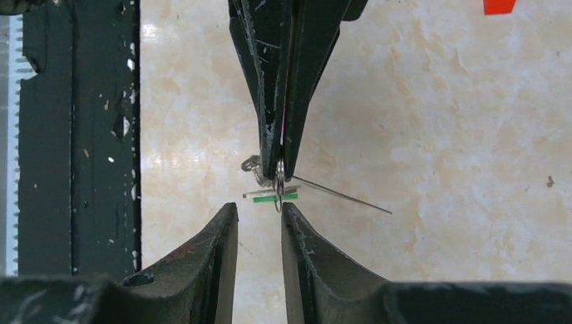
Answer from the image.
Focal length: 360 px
est. distance the spot at pixel column 444, row 100 to the spot at pixel column 403, row 85 (m) ... 0.04
Euclidean distance the spot at pixel column 142, row 73 to the spot at pixel column 65, row 88 (m) ... 0.08
Distance (the spot at pixel column 9, row 175, the spot at pixel column 264, row 274) (m) ... 0.27
viewer distance to the spot at pixel column 9, row 175 (m) ... 0.34
the spot at pixel column 403, row 85 depth (from camera) (m) ... 0.34
the spot at pixel column 264, row 274 camera range (m) ... 0.33
measured depth of the spot at pixel column 142, row 73 (m) ... 0.35
depth of the spot at pixel column 159, row 27 (m) ... 0.35
